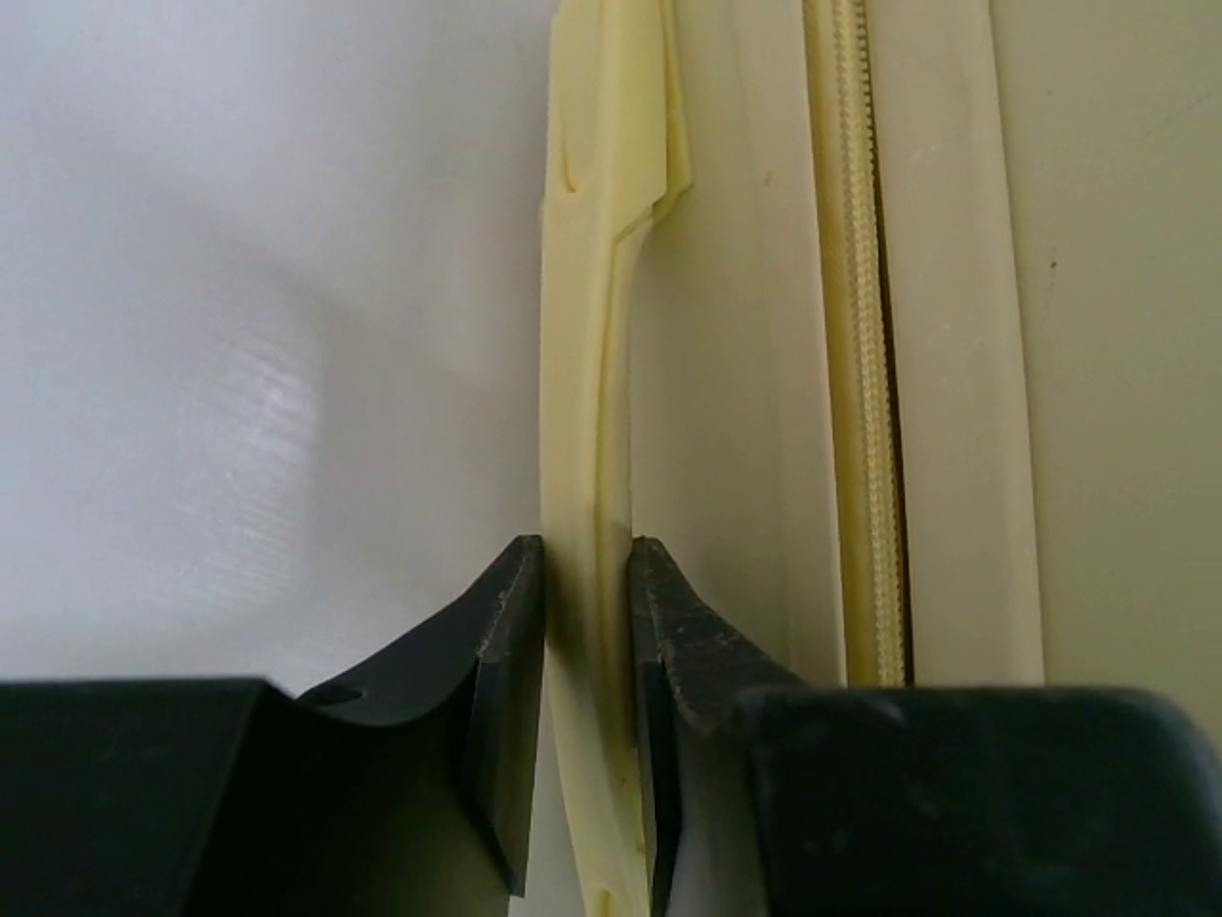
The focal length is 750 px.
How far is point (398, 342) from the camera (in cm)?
19.2
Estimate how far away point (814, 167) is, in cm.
13.8
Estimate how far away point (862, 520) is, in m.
0.14
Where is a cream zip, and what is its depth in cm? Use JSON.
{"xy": [837, 62], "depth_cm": 13.6}
